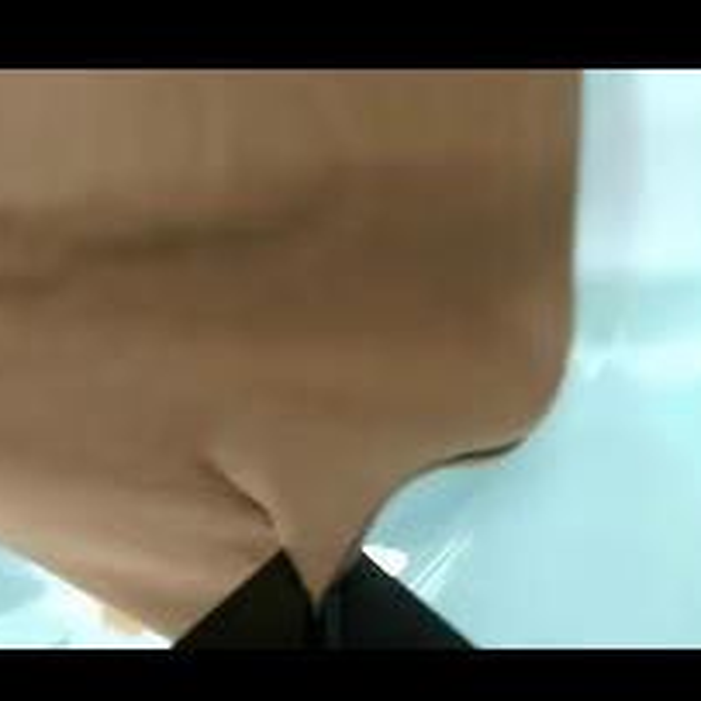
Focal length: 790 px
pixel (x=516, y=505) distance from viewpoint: 0.234 m
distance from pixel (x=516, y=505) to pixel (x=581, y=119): 0.108 m
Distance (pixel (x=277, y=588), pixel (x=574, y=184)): 0.118 m
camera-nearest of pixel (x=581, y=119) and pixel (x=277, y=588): pixel (x=277, y=588)
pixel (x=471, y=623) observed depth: 0.254 m
